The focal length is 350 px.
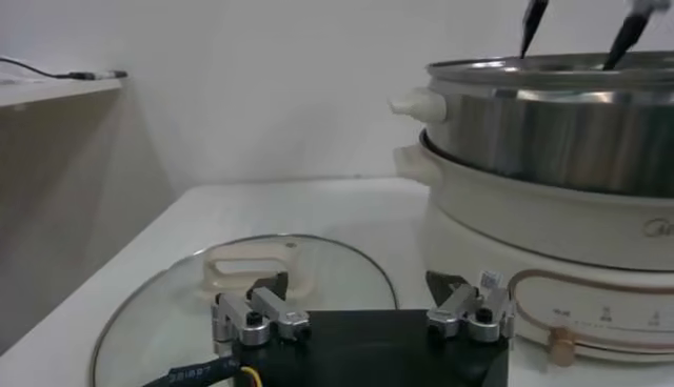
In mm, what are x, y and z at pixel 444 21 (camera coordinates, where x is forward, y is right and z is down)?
(579, 176, -295)

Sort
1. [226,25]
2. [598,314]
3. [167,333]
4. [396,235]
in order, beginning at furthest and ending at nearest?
[226,25] → [396,235] → [167,333] → [598,314]

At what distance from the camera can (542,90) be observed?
21.7cm

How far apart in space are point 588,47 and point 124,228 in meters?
0.965

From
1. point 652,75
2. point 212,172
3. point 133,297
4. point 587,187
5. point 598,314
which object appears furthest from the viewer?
point 212,172

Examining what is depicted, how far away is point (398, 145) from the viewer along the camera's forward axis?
2.183 ft

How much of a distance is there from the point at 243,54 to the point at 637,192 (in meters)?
0.581

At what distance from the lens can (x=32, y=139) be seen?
0.656 m

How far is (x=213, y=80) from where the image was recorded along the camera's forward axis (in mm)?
620

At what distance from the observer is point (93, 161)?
676 mm

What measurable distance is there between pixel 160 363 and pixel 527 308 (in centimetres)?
31.0

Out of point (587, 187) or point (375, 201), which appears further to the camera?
point (375, 201)

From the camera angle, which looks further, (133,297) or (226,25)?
(226,25)

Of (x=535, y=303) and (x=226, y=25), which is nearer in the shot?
(x=535, y=303)

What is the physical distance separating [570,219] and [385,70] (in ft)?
1.483

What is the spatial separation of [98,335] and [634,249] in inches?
17.85

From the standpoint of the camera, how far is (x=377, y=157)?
2.213 feet

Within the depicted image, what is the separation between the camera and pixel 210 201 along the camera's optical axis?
0.619m

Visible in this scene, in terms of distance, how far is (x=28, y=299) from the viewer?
807 millimetres

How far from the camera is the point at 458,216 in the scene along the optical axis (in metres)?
0.310

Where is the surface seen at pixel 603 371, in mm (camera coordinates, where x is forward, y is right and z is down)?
(267, 206, 136)

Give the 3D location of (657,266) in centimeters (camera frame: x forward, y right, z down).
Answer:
(22.7, 21.0, 4.6)

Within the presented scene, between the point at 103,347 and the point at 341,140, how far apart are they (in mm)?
480
